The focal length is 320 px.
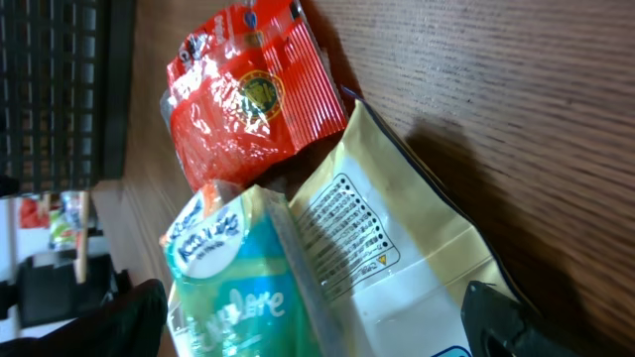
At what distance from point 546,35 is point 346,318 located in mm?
112

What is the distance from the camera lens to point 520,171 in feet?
0.33

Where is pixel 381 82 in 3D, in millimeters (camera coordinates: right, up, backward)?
(29, 41, -138)

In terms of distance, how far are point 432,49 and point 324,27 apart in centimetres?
6.4

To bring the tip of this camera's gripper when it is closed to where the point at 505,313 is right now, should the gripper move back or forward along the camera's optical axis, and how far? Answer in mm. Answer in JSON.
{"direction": "back", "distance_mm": 20}

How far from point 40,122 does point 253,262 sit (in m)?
0.49

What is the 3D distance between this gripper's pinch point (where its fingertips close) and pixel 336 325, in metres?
0.03

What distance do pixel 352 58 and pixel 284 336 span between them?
121 mm

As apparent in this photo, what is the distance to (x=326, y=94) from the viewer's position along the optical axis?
143 mm

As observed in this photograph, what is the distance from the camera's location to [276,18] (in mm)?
166

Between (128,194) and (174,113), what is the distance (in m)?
0.37

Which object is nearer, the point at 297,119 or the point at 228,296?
the point at 228,296

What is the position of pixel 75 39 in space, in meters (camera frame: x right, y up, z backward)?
(-0.318, 0.185, -0.424)

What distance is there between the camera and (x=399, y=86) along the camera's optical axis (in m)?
0.13

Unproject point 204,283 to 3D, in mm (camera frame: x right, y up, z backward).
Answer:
(-43, -41, -125)

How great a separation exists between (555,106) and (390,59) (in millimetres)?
64

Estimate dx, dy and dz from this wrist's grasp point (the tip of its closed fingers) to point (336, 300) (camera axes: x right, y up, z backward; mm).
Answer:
(9, -11, -25)

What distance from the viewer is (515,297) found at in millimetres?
87

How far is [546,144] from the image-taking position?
3.71 inches

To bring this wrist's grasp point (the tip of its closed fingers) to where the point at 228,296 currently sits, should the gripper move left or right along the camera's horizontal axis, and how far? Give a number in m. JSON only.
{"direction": "left", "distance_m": 0.032}

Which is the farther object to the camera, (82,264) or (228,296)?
(82,264)

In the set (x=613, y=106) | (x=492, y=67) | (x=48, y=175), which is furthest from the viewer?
(x=48, y=175)

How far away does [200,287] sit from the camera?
125 millimetres

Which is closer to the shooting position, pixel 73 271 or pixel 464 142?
pixel 464 142

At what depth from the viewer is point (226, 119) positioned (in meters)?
0.16

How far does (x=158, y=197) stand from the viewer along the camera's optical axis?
1.247 feet

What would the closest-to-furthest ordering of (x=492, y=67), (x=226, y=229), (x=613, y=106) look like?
1. (x=613, y=106)
2. (x=492, y=67)
3. (x=226, y=229)
